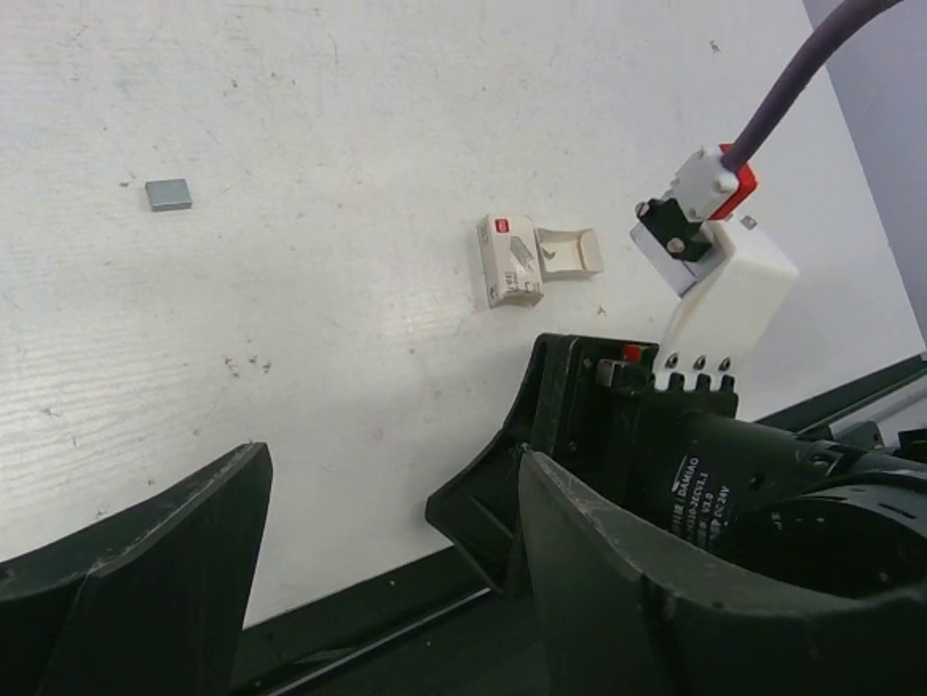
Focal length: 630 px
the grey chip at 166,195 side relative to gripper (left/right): left
